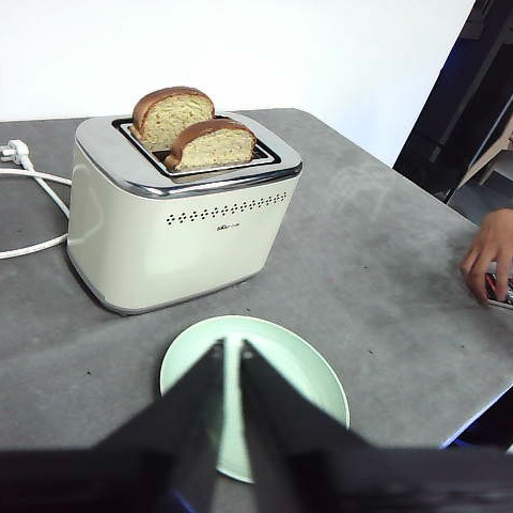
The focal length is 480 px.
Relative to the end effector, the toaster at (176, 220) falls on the left.
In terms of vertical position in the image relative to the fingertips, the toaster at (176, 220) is further up.
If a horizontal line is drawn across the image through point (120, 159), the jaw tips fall below it.
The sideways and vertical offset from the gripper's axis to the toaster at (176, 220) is 55 millimetres to the left and 62 millimetres down.
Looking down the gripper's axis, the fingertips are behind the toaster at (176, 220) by 347 millimetres.
